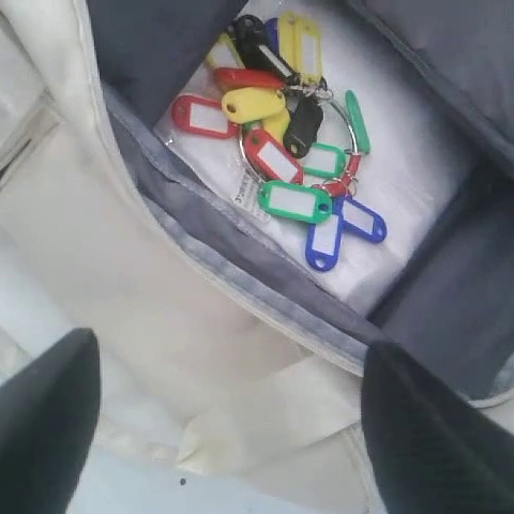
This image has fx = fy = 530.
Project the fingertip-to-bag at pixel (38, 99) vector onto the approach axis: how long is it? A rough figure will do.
124 mm

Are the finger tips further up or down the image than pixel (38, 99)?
down

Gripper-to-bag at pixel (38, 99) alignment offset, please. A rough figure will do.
79 mm left, then 48 mm up

